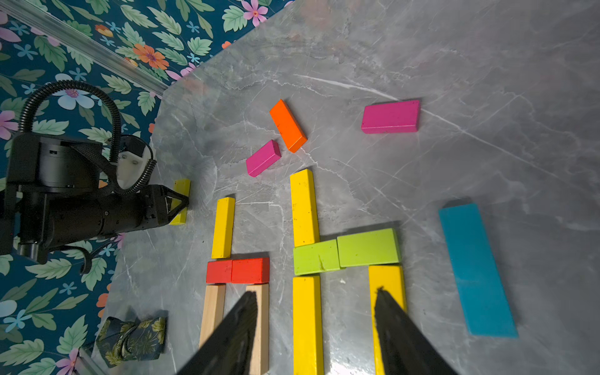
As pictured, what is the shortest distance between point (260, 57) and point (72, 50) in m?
0.559

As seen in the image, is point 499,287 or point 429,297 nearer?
point 499,287

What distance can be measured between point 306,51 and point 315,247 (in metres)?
0.304

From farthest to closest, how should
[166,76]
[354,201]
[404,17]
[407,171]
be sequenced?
[166,76], [404,17], [354,201], [407,171]

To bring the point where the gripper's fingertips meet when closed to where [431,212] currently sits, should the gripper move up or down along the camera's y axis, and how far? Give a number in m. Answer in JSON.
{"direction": "up", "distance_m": 0.025}

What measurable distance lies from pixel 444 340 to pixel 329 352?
0.365ft

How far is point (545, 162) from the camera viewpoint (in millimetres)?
167

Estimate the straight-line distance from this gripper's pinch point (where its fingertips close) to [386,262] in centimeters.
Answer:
13.0

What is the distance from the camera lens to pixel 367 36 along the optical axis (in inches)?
11.70

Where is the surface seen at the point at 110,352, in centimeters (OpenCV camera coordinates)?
(-36.5, 29.2, 39.0)

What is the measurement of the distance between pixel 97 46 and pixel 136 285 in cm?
61.3

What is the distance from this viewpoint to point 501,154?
7.23 inches

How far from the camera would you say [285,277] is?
10.72 inches

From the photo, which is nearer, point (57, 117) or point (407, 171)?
point (407, 171)

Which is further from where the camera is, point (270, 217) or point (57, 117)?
point (57, 117)

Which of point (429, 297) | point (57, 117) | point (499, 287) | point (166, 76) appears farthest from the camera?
point (166, 76)

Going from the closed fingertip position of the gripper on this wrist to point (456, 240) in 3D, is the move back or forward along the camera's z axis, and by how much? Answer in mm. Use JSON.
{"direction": "forward", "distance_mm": 82}

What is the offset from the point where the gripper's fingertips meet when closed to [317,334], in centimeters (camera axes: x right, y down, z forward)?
(1.0, 9.9, 12.7)

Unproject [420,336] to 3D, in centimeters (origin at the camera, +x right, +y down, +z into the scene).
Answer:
(3.7, 4.6, 6.8)

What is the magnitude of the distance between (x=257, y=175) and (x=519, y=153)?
0.312 meters

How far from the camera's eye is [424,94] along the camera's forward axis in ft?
0.767

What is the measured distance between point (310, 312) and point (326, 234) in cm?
8.0

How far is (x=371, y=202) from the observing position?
236 millimetres

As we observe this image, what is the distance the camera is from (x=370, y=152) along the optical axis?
0.825 feet

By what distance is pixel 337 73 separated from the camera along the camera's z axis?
310 millimetres

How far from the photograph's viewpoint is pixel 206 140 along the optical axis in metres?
0.471

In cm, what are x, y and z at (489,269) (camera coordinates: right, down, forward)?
(13.9, 6.2, 16.1)
